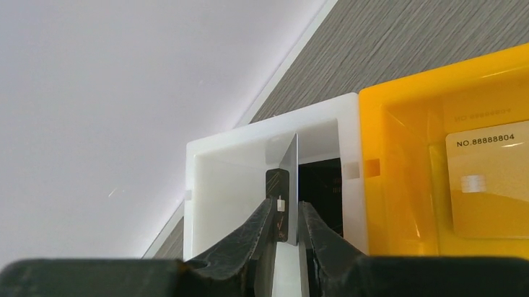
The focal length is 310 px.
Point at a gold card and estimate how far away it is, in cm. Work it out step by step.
Position in the image: (522, 163)
Endpoints: (520, 122), (520, 237)
Apparent size = 237 - 122 = 115 px
Physical size ≈ 5.3 cm
Distance = focal length · physical size / apparent size = 310 · 5.3 / 115 = 14.3 cm
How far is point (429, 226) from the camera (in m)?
0.165
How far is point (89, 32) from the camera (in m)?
0.184
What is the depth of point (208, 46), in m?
0.232
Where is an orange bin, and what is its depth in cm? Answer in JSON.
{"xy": [526, 83], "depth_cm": 10.8}
